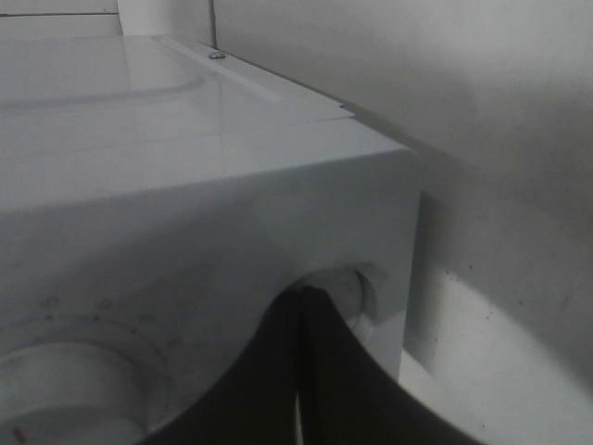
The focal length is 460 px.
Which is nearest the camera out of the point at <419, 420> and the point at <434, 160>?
The point at <419, 420>
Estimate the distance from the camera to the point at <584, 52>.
0.092 meters
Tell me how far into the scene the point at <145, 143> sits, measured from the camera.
0.114 meters
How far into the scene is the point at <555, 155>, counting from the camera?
0.101 meters
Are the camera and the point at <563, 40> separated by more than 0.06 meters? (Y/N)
Y
